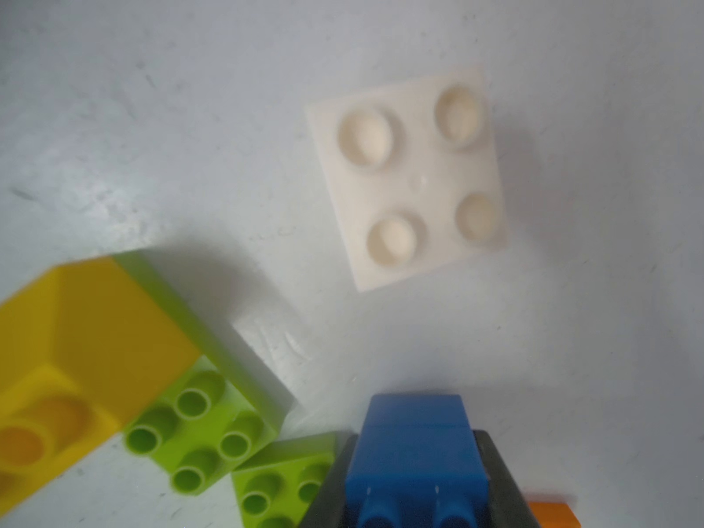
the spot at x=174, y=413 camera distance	8.5 cm.
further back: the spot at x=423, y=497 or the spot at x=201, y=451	The spot at x=201, y=451.
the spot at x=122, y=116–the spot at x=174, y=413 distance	7.1 cm.
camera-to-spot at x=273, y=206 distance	8.4 cm.
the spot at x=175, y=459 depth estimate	8.7 cm.
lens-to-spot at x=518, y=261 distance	9.2 cm.
